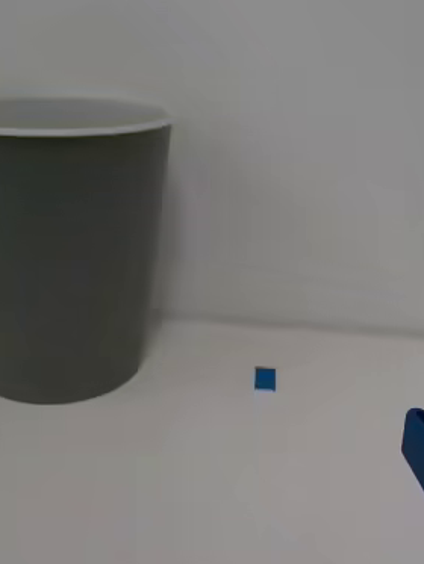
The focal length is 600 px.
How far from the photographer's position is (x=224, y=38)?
0.533 m

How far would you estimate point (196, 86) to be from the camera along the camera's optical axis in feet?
1.811

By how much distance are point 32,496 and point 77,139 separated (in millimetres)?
241

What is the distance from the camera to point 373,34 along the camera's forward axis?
52.8cm

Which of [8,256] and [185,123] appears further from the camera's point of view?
[185,123]

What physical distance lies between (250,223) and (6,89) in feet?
0.892

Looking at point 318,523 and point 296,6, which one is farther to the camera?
point 296,6

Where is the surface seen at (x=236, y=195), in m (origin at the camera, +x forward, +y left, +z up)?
(0.596, -0.024, 0.087)

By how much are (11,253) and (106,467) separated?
17.0 centimetres

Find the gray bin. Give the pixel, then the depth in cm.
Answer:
[50,245], 42.4 cm

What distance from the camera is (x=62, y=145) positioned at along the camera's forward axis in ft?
1.256

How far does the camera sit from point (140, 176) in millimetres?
438

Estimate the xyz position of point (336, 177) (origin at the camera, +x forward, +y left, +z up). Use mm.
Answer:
(585, -121, 102)

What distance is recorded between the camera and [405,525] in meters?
0.402

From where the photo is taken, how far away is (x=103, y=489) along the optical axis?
1.348 feet

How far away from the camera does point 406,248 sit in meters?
0.614

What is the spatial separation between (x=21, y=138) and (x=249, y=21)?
25.9 centimetres

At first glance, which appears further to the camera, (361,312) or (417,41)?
(361,312)
